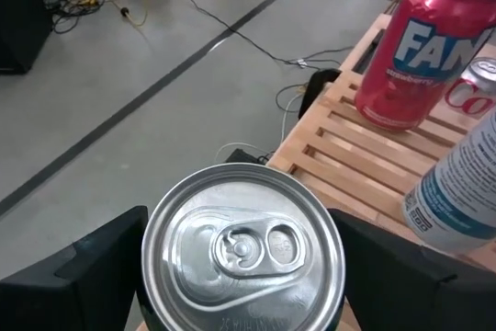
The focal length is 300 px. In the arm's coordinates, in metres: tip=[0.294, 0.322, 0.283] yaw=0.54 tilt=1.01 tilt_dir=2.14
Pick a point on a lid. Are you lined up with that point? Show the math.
Lid: at (242, 256)
Spot straight below the gripper: (236, 220)
Gap right in the image ≈ 0.000 m
Gap up in the image ≈ -0.022 m
Image right, in the arm's axes = (cos(yaw), sin(yaw)) = (cos(0.54), sin(0.54)) = (0.858, 0.514)
Image up, in the arm's axes = (-sin(yaw), cos(yaw)) = (-0.514, 0.858)
Move = gap right × image right + gap up × image up = 0.000 × (0.858, 0.514) + (-0.022) × (-0.514, 0.858) = (0.011, -0.019) m
Target = tip + move = (0.294, 0.322) + (0.011, -0.019) = (0.305, 0.303) m
Length of the move = √(0.011² + (-0.019)²) = 0.022 m
Lined up (within 0.02 m)? 0.022 ≥ 0.02, so no
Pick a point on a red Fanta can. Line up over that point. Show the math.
Red Fanta can: at (440, 30)
Spot straight below the gripper: (236, 220)
Gap right in the image ≈ 0.145 m
Gap up in the image ≈ 0.141 m
Image right, in the arm's axes = (cos(yaw), sin(yaw)) = (cos(0.54), sin(0.54)) = (0.858, 0.514)
Image up, in the arm's axes = (-sin(yaw), cos(yaw)) = (-0.514, 0.858)
Move = gap right × image right + gap up × image up = 0.145 × (0.858, 0.514) + 0.141 × (-0.514, 0.858) = (0.052, 0.196) m
Target = tip + move = (0.294, 0.322) + (0.052, 0.196) = (0.346, 0.518) m
Length of the move = √(0.052² + 0.196²) = 0.203 m
Lined up before the move (within 0.02 m)? 0.203 ≥ 0.02, so no
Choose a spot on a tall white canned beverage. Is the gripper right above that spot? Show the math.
Tall white canned beverage: at (452, 202)
Spot straight below the gripper: (236, 220)
Gap right in the image ≈ 0.135 m
Gap up in the image ≈ 0.042 m
Image right, in the arm's axes = (cos(yaw), sin(yaw)) = (cos(0.54), sin(0.54)) = (0.858, 0.514)
Image up, in the arm's axes = (-sin(yaw), cos(yaw)) = (-0.514, 0.858)
Move = gap right × image right + gap up × image up = 0.135 × (0.858, 0.514) + 0.042 × (-0.514, 0.858) = (0.094, 0.105) m
Target = tip + move = (0.294, 0.322) + (0.094, 0.105) = (0.388, 0.427) m
Length of the move = √(0.094² + 0.105²) = 0.141 m
Lined up (within 0.02 m)? 0.141 ≥ 0.02, so no
